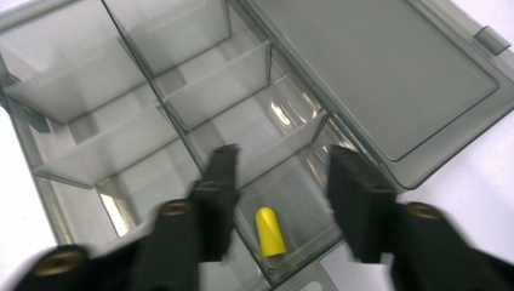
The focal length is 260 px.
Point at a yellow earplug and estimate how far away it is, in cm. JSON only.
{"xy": [270, 235], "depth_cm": 13.2}
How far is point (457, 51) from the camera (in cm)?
17.8
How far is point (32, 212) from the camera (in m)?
0.152
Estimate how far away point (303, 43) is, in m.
0.182
